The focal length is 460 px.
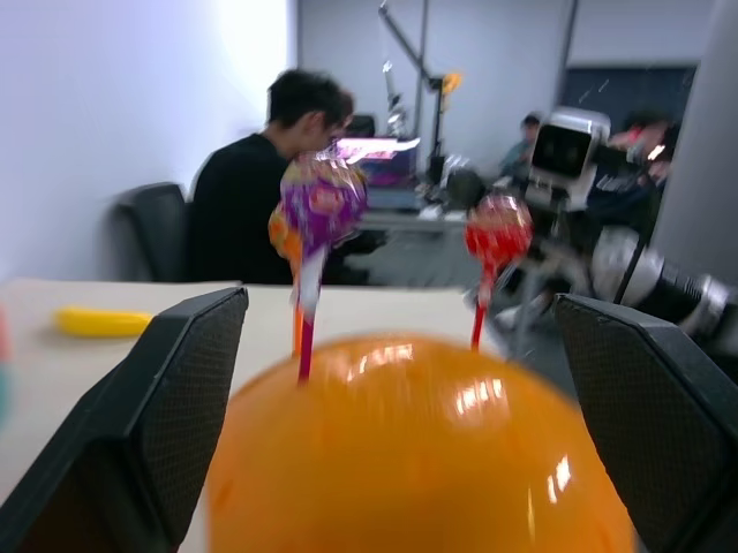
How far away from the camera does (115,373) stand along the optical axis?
6.4 cm

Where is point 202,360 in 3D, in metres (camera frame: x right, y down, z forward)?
(-0.028, 0.014, 0.076)

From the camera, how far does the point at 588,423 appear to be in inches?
3.45

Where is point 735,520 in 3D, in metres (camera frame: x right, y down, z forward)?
(0.049, 0.032, 0.060)

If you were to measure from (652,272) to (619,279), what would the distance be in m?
0.029

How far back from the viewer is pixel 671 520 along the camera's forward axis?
0.066 m

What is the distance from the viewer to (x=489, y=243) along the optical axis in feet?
0.678

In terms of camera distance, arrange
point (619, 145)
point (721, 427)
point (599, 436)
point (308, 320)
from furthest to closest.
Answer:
1. point (619, 145)
2. point (308, 320)
3. point (599, 436)
4. point (721, 427)

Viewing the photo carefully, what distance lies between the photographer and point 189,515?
0.072m

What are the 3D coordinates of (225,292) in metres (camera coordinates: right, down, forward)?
(-0.031, 0.003, 0.098)

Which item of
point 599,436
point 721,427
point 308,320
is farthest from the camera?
point 308,320

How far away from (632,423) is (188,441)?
0.071m

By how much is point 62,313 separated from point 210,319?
0.620 metres

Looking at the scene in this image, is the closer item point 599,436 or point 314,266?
point 599,436

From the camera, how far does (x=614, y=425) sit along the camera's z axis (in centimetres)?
7.8

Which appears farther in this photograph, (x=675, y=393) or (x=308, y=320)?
(x=308, y=320)

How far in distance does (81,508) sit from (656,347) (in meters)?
0.084

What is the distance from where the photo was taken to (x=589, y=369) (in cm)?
8.7

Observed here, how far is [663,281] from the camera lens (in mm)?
378

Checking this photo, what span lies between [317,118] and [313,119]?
1.2 cm

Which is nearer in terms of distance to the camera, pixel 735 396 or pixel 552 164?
pixel 735 396

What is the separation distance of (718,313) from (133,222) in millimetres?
1080

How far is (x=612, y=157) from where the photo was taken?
0.316 m
